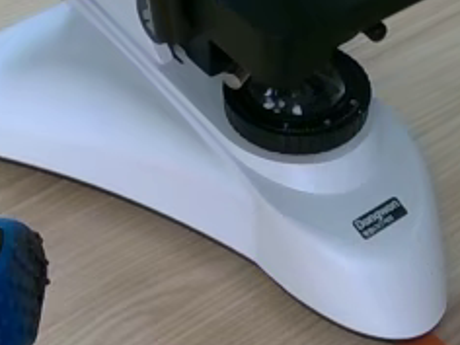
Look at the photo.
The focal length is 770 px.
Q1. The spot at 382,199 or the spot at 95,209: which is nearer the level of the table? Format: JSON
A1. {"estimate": "spot at 95,209"}

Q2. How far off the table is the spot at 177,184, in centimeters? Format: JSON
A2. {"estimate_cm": 5}

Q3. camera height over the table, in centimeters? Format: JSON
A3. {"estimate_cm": 30}

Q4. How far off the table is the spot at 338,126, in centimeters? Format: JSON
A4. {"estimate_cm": 8}

